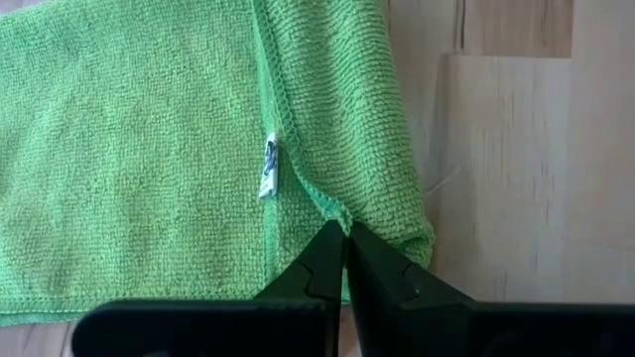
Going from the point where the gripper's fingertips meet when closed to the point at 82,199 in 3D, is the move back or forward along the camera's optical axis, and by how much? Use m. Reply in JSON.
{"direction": "forward", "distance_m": 0.026}

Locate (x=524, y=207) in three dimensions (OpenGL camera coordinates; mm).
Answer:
(66, -8, -102)

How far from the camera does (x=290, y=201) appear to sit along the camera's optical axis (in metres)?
0.116

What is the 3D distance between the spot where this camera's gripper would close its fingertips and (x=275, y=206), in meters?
0.029

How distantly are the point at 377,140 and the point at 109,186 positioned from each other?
0.370ft

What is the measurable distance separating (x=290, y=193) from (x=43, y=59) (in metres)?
0.138

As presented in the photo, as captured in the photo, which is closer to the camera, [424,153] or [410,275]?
[410,275]

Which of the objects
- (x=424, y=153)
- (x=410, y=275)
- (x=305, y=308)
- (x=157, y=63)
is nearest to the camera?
(x=305, y=308)

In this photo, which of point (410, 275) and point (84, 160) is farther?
point (84, 160)

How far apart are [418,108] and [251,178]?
6.7 centimetres

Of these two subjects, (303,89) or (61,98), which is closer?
(303,89)

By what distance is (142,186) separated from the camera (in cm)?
13.3

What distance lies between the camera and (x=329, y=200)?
0.350 feet

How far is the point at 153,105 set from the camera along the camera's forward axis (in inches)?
5.44

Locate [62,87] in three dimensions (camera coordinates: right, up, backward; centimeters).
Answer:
(-11.9, 4.3, -14.7)

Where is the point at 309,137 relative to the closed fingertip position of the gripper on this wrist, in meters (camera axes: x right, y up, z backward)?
(-0.014, 0.035, -0.004)

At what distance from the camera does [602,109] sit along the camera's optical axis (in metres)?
0.101

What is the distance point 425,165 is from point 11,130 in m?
0.184

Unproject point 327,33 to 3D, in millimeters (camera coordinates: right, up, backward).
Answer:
(3, 54, -117)

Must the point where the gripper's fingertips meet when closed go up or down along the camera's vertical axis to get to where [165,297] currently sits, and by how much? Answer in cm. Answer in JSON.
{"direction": "down", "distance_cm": 2.5}

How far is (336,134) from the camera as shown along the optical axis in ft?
0.369

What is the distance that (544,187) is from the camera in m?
0.102

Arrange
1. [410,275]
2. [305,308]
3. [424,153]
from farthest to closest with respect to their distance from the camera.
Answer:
[424,153], [410,275], [305,308]

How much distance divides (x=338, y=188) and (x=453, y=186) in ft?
0.127

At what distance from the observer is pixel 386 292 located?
0.064 m

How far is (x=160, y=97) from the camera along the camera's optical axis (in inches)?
5.44

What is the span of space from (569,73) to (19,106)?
0.227 m
